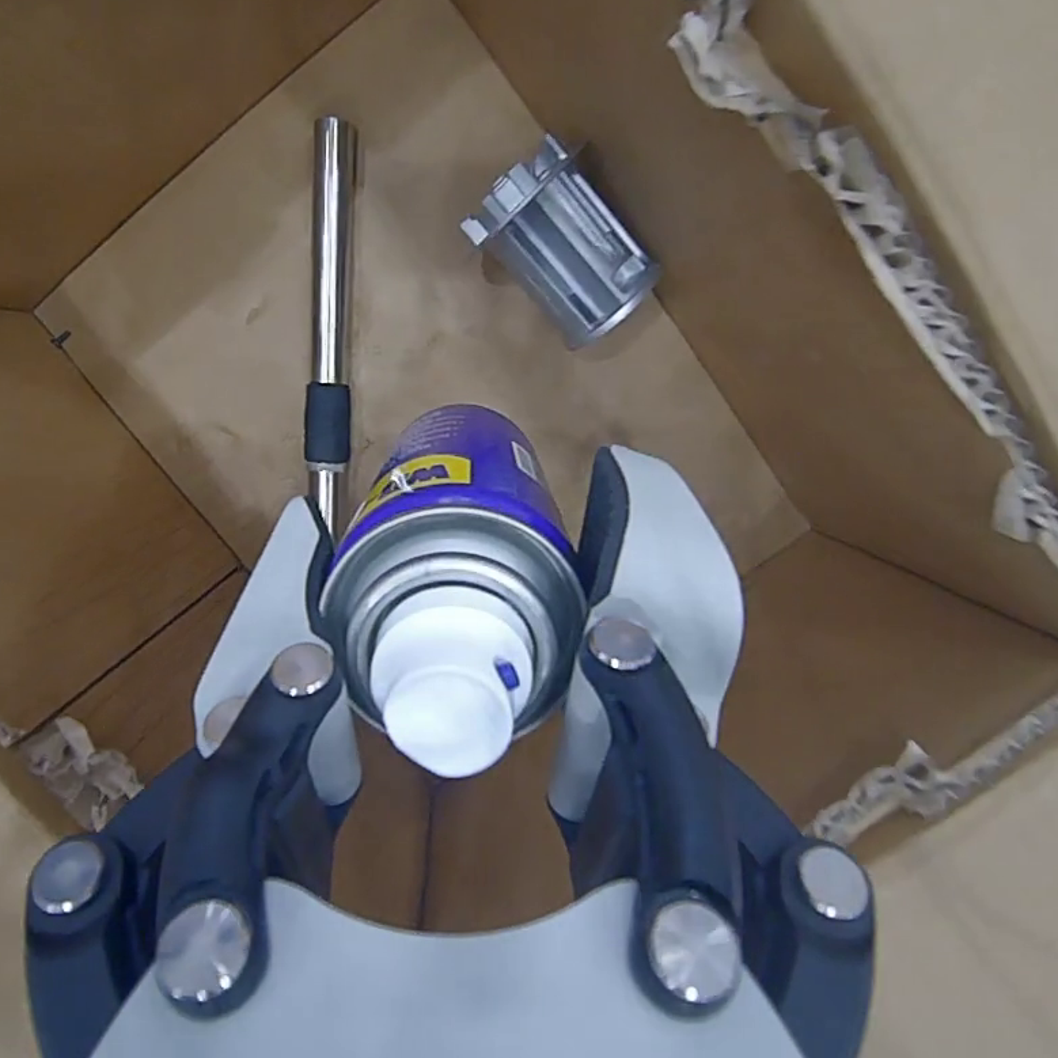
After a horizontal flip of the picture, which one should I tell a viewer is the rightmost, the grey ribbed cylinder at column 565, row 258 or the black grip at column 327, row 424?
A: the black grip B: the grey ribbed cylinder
A
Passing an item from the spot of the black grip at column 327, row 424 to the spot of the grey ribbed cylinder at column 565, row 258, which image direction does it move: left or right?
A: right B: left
A
